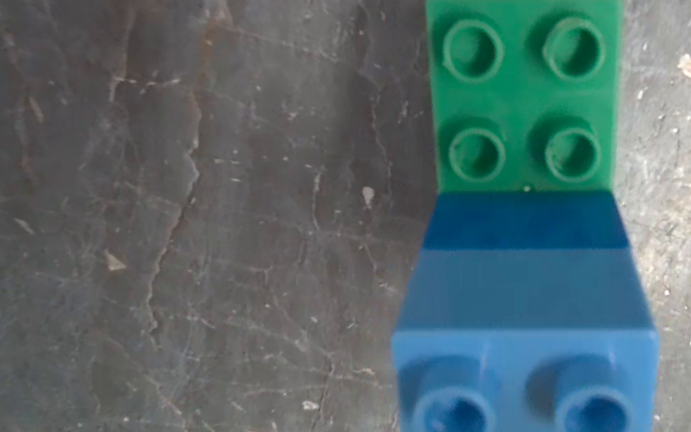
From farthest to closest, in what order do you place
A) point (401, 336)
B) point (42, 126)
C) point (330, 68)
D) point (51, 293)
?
point (51, 293)
point (42, 126)
point (330, 68)
point (401, 336)

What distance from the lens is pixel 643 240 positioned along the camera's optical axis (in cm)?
13.7

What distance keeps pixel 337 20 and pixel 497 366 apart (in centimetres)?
9.8

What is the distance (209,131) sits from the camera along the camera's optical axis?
161 millimetres

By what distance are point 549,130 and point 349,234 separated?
0.082 meters

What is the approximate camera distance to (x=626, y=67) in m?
0.122

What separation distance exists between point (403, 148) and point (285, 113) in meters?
0.031

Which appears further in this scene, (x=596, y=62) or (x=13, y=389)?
(x=13, y=389)

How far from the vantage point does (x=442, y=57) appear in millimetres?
90

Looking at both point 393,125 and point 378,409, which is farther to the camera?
point 378,409

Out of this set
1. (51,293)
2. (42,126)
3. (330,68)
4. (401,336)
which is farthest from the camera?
(51,293)

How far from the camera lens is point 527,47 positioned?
0.280 feet

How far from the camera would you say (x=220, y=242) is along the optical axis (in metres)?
0.174

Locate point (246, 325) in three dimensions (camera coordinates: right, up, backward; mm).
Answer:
(-26, -30, -183)

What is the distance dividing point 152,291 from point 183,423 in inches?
1.79

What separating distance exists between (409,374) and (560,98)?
0.048 meters

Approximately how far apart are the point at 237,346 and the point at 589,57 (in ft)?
0.455

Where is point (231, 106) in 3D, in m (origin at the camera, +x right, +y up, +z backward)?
(-0.026, 0.026, -0.156)

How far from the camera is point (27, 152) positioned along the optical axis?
0.583 ft

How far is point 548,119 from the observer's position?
0.088 m

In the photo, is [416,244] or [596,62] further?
[416,244]

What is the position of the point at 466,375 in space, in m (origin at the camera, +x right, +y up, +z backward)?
(0.014, -0.017, -0.064)

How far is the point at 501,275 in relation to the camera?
2.87 inches
